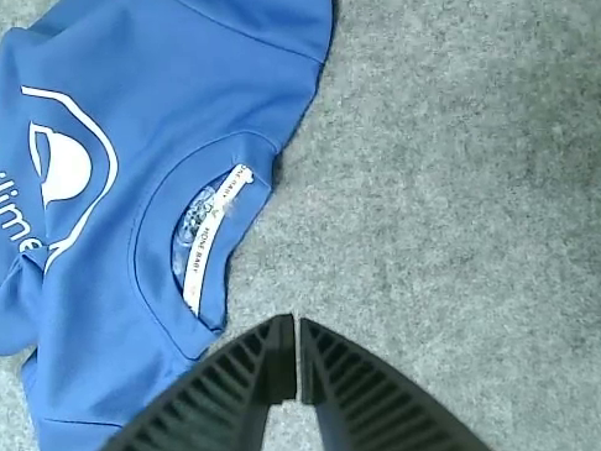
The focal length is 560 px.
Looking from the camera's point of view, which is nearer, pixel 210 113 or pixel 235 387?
pixel 235 387

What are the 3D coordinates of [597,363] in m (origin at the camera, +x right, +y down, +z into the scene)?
(0.137, 0.064, 0.256)

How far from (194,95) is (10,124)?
9.8cm

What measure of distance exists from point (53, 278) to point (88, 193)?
44 millimetres

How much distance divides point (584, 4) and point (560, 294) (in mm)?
130

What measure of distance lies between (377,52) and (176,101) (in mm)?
101

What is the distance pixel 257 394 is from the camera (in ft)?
0.36

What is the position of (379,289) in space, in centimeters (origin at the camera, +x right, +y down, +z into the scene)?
(3.8, 3.1, 27.1)

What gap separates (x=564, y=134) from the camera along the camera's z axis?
0.25m

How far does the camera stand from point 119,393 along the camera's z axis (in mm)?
274

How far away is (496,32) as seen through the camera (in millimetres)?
255

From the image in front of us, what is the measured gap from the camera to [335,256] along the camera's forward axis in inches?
10.77

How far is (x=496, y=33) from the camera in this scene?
255 millimetres

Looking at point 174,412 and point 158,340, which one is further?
point 158,340

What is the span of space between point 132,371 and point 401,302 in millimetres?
134

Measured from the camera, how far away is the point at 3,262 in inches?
11.89

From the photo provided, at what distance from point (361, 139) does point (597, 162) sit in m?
0.11

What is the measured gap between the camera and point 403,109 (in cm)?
26.5

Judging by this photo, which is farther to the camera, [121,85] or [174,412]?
[121,85]

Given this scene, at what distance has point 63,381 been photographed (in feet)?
0.89

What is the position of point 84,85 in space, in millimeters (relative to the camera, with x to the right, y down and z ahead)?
(-107, -69, 284)
